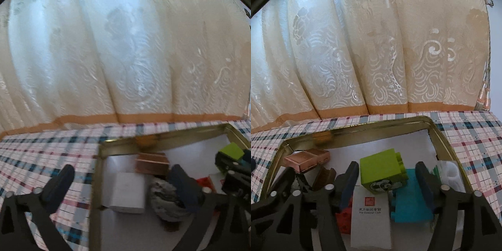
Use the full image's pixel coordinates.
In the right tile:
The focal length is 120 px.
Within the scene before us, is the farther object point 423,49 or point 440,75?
point 440,75

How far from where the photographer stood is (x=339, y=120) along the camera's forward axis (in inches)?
11.57

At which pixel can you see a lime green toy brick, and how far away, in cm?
(381, 174), 10.0 cm

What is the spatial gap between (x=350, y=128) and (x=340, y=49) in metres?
0.154

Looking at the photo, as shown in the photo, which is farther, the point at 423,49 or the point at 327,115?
the point at 327,115

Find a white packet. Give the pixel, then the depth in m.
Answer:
(449, 172), 0.095 m

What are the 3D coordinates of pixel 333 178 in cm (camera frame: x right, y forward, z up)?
(-6.6, 15.7, -7.8)

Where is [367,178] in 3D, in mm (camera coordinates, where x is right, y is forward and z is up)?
(-9, 101, -48)

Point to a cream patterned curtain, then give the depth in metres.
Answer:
(366,67), 0.222 metres

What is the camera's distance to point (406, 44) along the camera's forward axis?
0.175 metres

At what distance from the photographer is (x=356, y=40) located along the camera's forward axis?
18.6 centimetres

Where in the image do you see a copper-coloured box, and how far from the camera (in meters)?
[307, 159], 0.145 meters

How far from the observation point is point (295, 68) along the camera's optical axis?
8.66 inches

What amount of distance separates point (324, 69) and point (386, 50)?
132 millimetres

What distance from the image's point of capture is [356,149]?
201mm

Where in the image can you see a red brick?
(344,218)

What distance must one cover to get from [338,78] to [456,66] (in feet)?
0.816

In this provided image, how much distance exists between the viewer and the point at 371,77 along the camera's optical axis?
0.234 metres

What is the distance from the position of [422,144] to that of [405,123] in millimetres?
45

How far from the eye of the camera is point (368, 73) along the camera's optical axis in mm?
229

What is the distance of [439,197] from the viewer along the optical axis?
5.9 centimetres

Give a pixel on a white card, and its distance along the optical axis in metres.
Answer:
(371, 216), 0.096 metres

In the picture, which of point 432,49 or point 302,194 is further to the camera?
point 432,49
